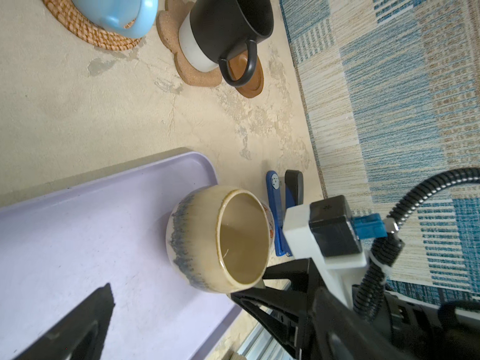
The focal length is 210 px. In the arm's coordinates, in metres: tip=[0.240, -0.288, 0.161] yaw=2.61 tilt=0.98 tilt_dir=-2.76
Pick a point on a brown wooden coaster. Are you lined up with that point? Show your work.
Brown wooden coaster: pixel (171, 17)
Spot straight below the gripper: (106, 270)
Offset right in the image ≈ 0.043 m
Offset up in the image ≈ 0.303 m
Image right, in the arm's axes = (cos(yaw), sin(yaw)) = (cos(2.61), sin(2.61)) = (-0.862, 0.507)
Image up, in the arm's axes = (-sin(yaw), cos(yaw)) = (-0.507, -0.862)
Move = offset right × image right + offset up × image up = 0.043 × (-0.862, 0.507) + 0.303 × (-0.507, -0.862) = (-0.191, -0.239) m
Goal = tip + move = (0.240, -0.288) + (-0.191, -0.239) = (0.049, -0.527) m
Length of the move = √((-0.191)² + (-0.239)²) = 0.306 m
Lined up (within 0.02 m)? 0.306 ≥ 0.02, so no
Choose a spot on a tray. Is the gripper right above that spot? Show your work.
Tray: pixel (17, 263)
Spot straight below the gripper: (106, 270)
Offset right in the image ≈ -0.064 m
Offset up in the image ≈ 0.010 m
Image right, in the arm's axes = (cos(yaw), sin(yaw)) = (cos(2.61), sin(2.61)) = (-0.862, 0.507)
Image up, in the arm's axes = (-sin(yaw), cos(yaw)) = (-0.507, -0.862)
Move = offset right × image right + offset up × image up = -0.064 × (-0.862, 0.507) + 0.010 × (-0.507, -0.862) = (0.050, -0.041) m
Goal = tip + move = (0.240, -0.288) + (0.050, -0.041) = (0.290, -0.329) m
Length of the move = √(0.050² + (-0.041)²) = 0.065 m
Lined up (within 0.02 m)? 0.065 ≥ 0.02, so no
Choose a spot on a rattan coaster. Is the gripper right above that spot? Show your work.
Rattan coaster: pixel (110, 41)
Spot straight below the gripper: (106, 270)
Offset right in the image ≈ -0.025 m
Offset up in the image ≈ 0.220 m
Image right, in the arm's axes = (cos(yaw), sin(yaw)) = (cos(2.61), sin(2.61)) = (-0.862, 0.507)
Image up, in the arm's axes = (-sin(yaw), cos(yaw)) = (-0.507, -0.862)
Move = offset right × image right + offset up × image up = -0.025 × (-0.862, 0.507) + 0.220 × (-0.507, -0.862) = (-0.090, -0.202) m
Goal = tip + move = (0.240, -0.288) + (-0.090, -0.202) = (0.150, -0.490) m
Length of the move = √((-0.090)² + (-0.202)²) = 0.221 m
Lined up (within 0.02 m)? 0.221 ≥ 0.02, so no
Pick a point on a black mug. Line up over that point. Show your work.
Black mug: pixel (225, 27)
Spot straight below the gripper: (106, 270)
Offset right in the image ≈ 0.070 m
Offset up in the image ≈ 0.243 m
Image right, in the arm's axes = (cos(yaw), sin(yaw)) = (cos(2.61), sin(2.61)) = (-0.862, 0.507)
Image up, in the arm's axes = (-sin(yaw), cos(yaw)) = (-0.507, -0.862)
Move = offset right × image right + offset up × image up = 0.070 × (-0.862, 0.507) + 0.243 × (-0.507, -0.862) = (-0.184, -0.174) m
Goal = tip + move = (0.240, -0.288) + (-0.184, -0.174) = (0.056, -0.462) m
Length of the move = √((-0.184)² + (-0.174)²) = 0.253 m
Lined up before the move (within 0.02 m)? 0.253 ≥ 0.02, so no
